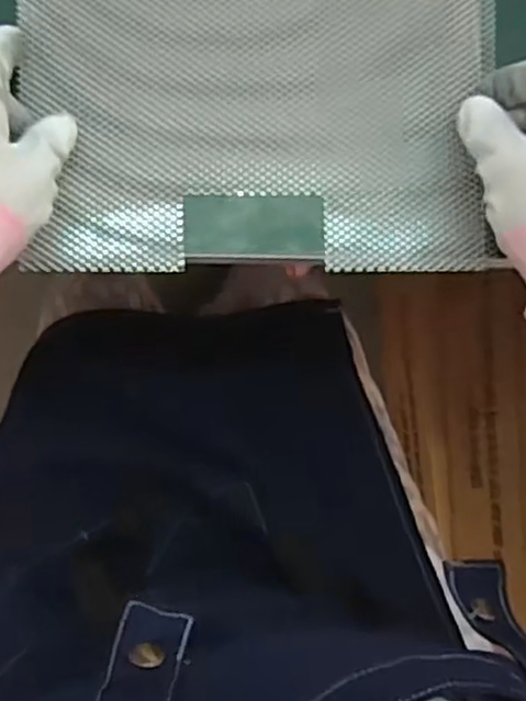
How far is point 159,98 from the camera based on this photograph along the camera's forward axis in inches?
15.95

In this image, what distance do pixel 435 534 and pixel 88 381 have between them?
11.63 inches

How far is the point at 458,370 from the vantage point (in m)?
0.975

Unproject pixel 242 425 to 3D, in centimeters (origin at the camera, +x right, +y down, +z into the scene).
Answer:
(-1.9, 5.7, 56.5)

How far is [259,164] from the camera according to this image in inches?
16.33

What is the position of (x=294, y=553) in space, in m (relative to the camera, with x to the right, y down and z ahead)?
(0.019, 0.138, 0.509)

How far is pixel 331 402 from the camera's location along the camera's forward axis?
0.579m

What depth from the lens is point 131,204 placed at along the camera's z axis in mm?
391

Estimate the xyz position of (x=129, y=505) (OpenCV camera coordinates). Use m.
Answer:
(-0.101, 0.114, 0.540)

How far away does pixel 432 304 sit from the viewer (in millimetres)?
992

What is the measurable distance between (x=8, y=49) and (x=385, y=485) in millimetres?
394

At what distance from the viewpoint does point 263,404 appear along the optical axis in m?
0.566

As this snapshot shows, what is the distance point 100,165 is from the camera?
0.388 m

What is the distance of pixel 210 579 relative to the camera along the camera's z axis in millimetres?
494
